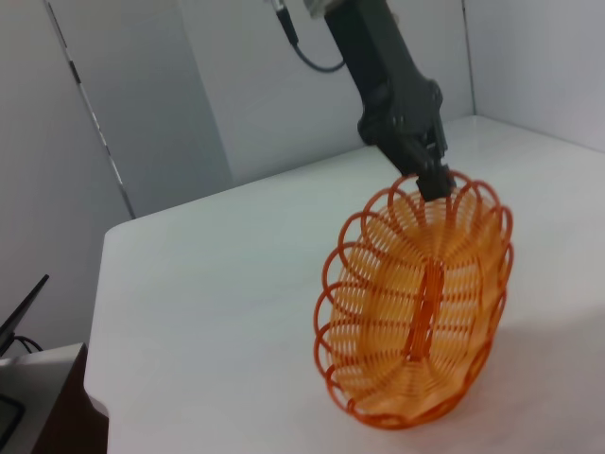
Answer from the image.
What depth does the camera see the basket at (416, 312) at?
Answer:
41.1 cm.
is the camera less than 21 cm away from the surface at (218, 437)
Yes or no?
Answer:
No.
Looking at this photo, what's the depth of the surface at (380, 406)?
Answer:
36.2 cm.
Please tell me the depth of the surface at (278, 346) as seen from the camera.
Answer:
46.5 cm.
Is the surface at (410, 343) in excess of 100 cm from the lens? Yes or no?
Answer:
No.
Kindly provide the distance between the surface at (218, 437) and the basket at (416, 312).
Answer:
16.1 cm.
